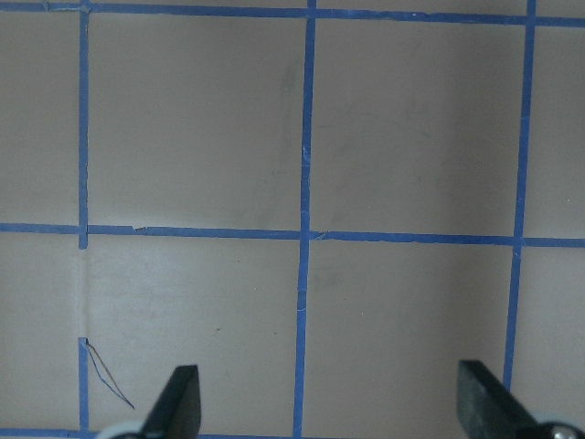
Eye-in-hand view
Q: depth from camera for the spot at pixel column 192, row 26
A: about 46 cm
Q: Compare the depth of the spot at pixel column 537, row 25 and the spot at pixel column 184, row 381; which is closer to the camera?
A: the spot at pixel column 184, row 381
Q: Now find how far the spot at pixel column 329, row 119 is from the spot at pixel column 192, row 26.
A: about 18 cm
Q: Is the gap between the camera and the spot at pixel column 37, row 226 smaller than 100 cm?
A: yep
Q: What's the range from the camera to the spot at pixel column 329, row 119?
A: about 47 cm
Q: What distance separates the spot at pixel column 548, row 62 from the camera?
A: about 46 cm
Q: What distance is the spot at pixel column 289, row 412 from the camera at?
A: about 49 cm
